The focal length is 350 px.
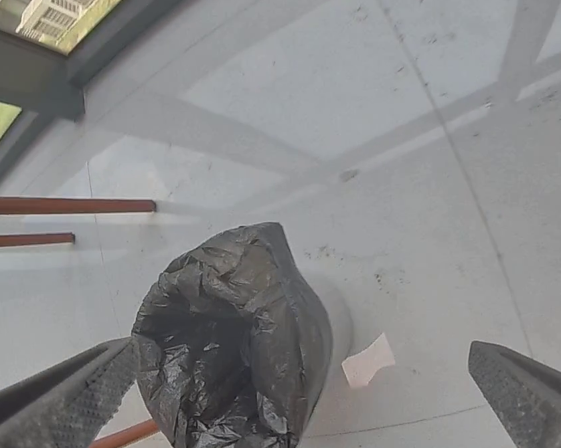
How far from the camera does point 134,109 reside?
758mm

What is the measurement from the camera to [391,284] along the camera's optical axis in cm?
49.4

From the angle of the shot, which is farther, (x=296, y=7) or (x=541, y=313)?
(x=296, y=7)

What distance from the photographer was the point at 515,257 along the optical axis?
41.2cm

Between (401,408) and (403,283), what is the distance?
0.196 metres

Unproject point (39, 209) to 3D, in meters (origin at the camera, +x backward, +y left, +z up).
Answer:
(-0.495, 0.384, 0.014)

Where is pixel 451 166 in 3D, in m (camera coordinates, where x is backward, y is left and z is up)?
(-0.450, -0.241, 0.078)

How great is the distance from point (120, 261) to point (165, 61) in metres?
0.468

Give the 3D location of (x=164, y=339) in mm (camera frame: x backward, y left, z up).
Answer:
(-415, 143, -143)

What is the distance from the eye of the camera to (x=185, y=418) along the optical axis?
369 mm

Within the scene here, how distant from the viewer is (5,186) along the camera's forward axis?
3.753ft

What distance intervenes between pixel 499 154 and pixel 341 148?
0.771ft

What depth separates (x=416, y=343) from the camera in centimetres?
47.7

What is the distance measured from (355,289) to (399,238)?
10.4 centimetres

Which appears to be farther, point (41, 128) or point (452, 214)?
point (41, 128)

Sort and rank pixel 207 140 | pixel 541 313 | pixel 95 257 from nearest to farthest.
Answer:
pixel 541 313
pixel 207 140
pixel 95 257

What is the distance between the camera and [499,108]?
1.354 ft

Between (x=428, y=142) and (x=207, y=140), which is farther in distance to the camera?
(x=207, y=140)

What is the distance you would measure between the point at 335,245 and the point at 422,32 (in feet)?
1.179

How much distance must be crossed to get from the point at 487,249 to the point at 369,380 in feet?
0.866

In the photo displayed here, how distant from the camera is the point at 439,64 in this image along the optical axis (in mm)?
447

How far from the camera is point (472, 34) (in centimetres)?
42.0

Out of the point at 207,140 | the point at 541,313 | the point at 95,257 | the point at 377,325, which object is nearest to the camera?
the point at 541,313
